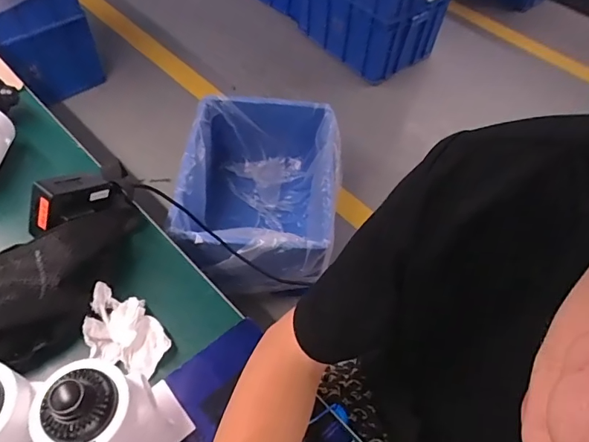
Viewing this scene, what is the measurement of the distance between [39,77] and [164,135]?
47.8cm

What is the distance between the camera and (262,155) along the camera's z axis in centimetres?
159.2

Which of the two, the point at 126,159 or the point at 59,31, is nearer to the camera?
the point at 59,31

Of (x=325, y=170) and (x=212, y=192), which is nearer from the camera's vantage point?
(x=325, y=170)

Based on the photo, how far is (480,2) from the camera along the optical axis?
1.640 metres

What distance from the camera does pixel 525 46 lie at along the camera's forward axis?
1.380m

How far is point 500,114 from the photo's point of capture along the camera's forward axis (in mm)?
1690

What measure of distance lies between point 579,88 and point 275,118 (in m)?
1.065

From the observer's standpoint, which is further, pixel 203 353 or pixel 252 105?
pixel 252 105

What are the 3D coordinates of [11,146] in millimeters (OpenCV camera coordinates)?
(-391, -103, 612)

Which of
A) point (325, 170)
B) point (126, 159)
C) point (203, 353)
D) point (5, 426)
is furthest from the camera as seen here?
point (126, 159)

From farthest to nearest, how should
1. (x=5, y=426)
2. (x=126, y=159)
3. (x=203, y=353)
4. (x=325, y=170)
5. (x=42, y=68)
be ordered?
(x=126, y=159) > (x=42, y=68) > (x=325, y=170) > (x=203, y=353) > (x=5, y=426)

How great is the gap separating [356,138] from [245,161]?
50.2 cm

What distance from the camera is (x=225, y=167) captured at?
1.580 meters

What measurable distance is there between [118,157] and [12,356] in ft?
4.741

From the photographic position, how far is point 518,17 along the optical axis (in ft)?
4.384

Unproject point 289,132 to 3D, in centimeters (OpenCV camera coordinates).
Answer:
(-1.6, -30.1, 151.1)

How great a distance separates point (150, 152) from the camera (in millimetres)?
1799

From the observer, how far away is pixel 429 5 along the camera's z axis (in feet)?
4.844

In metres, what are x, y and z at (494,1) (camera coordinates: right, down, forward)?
(0.745, -0.820, 1.654)

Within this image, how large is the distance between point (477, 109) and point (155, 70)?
1.294 m

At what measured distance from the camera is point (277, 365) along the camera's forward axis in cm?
38.8

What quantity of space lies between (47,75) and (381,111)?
125.2 cm
